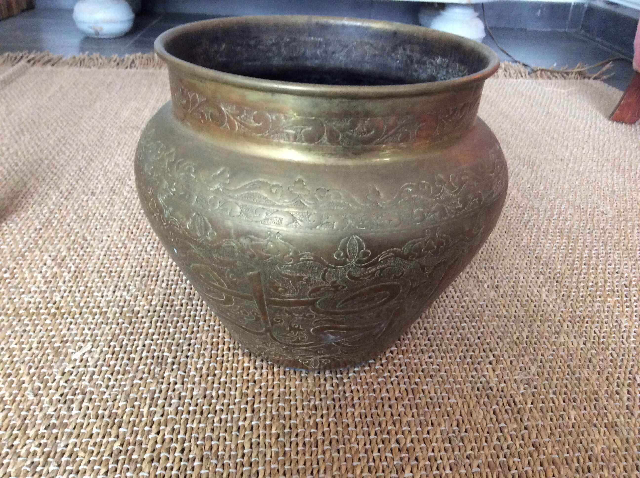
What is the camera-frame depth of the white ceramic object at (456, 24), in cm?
145.6
